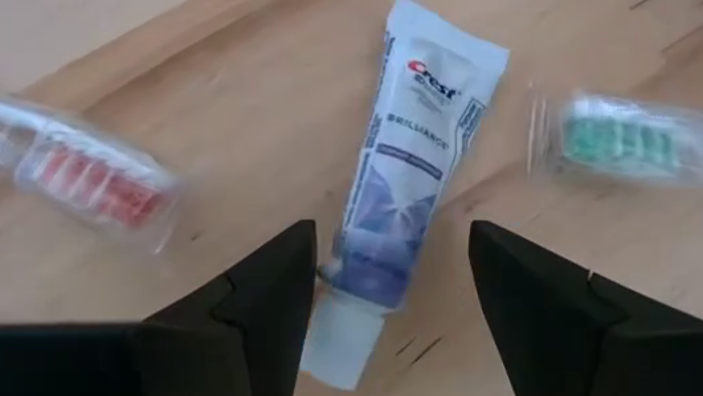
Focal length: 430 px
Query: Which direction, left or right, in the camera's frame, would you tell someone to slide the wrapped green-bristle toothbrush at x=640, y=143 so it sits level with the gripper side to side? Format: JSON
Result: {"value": "left"}
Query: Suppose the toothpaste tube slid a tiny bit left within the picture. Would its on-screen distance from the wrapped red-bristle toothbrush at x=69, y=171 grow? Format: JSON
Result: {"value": "no"}
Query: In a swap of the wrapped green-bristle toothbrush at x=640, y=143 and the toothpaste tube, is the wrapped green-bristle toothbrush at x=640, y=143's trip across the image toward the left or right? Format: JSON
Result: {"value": "left"}
